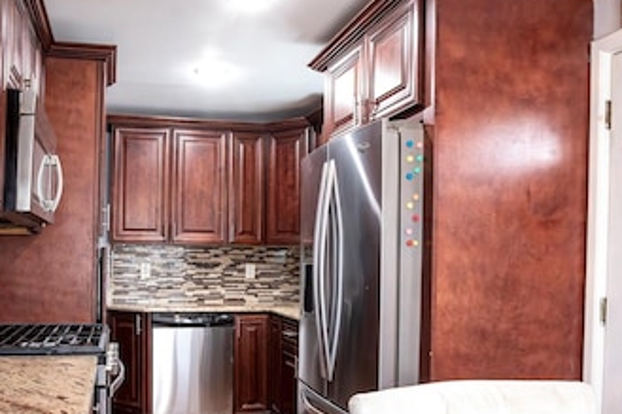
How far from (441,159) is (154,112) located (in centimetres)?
286

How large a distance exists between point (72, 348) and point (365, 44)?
5.95 feet

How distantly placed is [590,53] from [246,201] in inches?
102

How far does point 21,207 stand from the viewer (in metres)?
1.76

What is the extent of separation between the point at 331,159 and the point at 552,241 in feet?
2.96

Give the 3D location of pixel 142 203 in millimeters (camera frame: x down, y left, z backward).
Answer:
(-28, 1277, -4213)

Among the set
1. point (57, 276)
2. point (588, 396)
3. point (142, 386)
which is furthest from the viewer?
point (142, 386)

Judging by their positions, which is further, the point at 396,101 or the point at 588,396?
the point at 396,101

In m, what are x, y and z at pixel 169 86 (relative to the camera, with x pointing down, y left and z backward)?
(-0.79, 0.95, -3.77)

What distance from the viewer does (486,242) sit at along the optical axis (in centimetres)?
224

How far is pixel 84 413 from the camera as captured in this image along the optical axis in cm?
120

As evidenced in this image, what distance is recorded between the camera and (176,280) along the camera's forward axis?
4601 millimetres

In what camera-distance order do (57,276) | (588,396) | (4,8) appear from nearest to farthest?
(588,396) → (4,8) → (57,276)

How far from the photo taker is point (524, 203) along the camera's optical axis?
2.31 m

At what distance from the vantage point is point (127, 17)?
274 centimetres

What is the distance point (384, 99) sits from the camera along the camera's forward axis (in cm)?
251

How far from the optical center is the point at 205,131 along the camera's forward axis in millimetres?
4372

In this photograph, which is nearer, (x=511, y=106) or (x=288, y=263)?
(x=511, y=106)

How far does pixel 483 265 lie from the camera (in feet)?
7.29

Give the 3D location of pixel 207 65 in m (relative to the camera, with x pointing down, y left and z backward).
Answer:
(-0.82, 0.62, -3.39)

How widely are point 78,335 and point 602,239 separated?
2084 millimetres

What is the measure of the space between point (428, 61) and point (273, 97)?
197 centimetres

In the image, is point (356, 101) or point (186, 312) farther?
point (186, 312)
